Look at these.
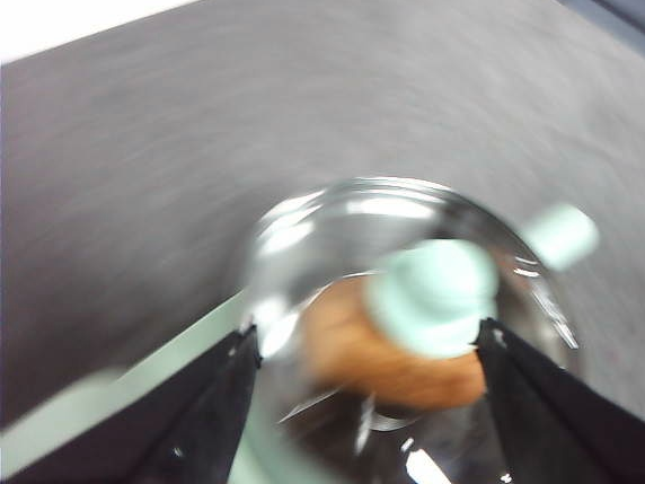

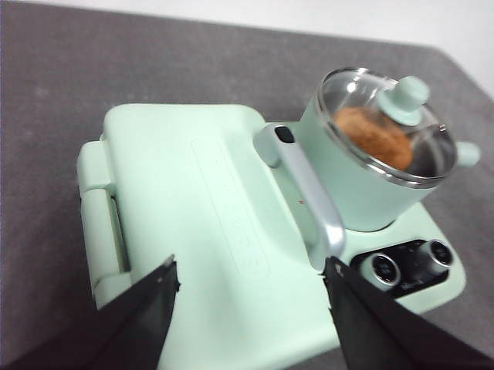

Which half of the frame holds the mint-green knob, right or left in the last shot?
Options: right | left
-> right
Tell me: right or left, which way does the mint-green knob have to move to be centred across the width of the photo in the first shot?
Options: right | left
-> left
